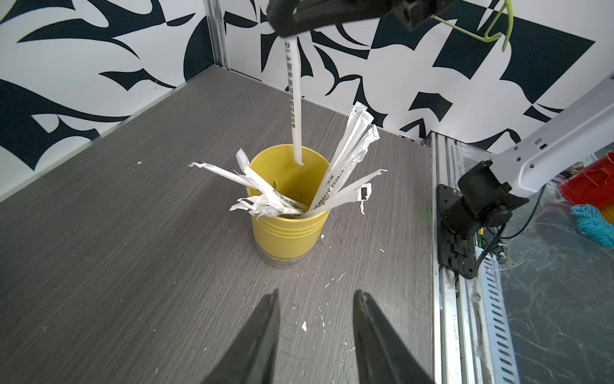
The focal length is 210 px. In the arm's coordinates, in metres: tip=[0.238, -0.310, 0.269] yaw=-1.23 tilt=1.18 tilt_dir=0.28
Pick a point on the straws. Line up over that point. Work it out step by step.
Straws: pixel (346, 156)
Where the gripper would land: (286, 356)
Gap right in the picture ≈ 0.048 m
Gap up in the picture ≈ 0.162 m
Picture right, in the arm's axes = (cos(yaw), sin(yaw)) = (cos(-1.23), sin(-1.23)) = (0.334, -0.942)
Picture up, in the arm's axes = (-sin(yaw), cos(yaw)) = (0.942, 0.334)
Move = gap right × picture right + gap up × picture up = 0.048 × (0.334, -0.942) + 0.162 × (0.942, 0.334) = (0.169, 0.009) m
New position = tip + move = (0.238, -0.310) + (0.169, 0.009) = (0.407, -0.301) m
Length of the move = √(0.169² + 0.009²) = 0.169 m
Lined up before moving (within 0.02 m)? 0.169 ≥ 0.02, so no
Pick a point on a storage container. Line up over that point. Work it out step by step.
Storage container: pixel (288, 229)
Where the gripper would land: (286, 356)
Gap right in the picture ≈ -0.011 m
Gap up in the picture ≈ 0.100 m
Picture right, in the arm's axes = (cos(yaw), sin(yaw)) = (cos(-1.23), sin(-1.23)) = (0.334, -0.942)
Picture up, in the arm's axes = (-sin(yaw), cos(yaw)) = (0.942, 0.334)
Move = gap right × picture right + gap up × picture up = -0.011 × (0.334, -0.942) + 0.100 × (0.942, 0.334) = (0.091, 0.044) m
New position = tip + move = (0.238, -0.310) + (0.091, 0.044) = (0.329, -0.266) m
Length of the move = √(0.091² + 0.044²) = 0.101 m
Lined up before moving (within 0.02 m)? 0.101 ≥ 0.02, so no
